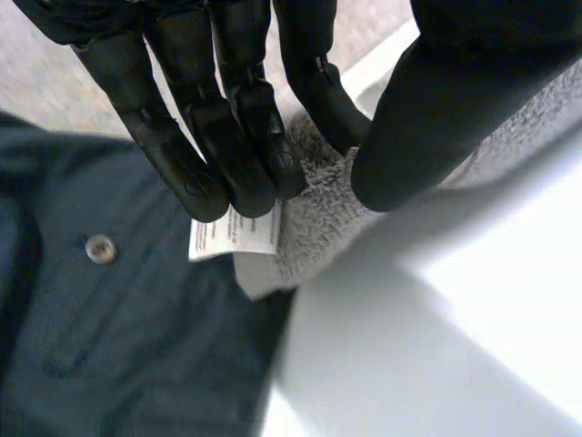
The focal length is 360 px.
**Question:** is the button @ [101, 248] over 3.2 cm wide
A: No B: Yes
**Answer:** A

